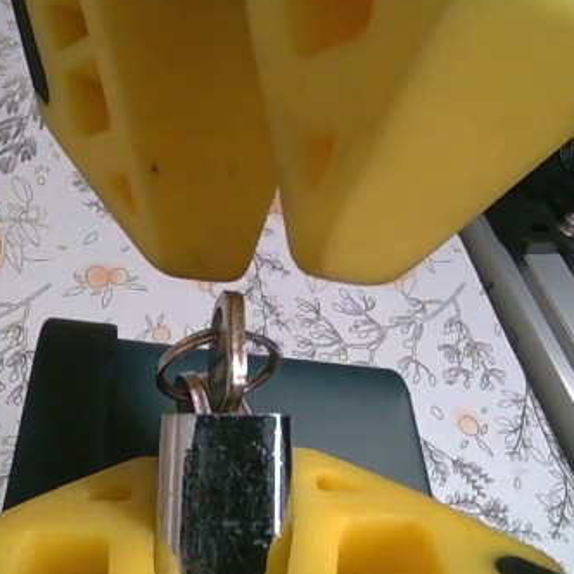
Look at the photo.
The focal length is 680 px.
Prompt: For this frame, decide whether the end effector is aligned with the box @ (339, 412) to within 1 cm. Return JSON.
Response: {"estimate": false}

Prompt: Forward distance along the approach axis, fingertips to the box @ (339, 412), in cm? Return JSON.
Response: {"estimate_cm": 3.4}

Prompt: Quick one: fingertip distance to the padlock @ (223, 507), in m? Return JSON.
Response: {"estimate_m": 0.022}

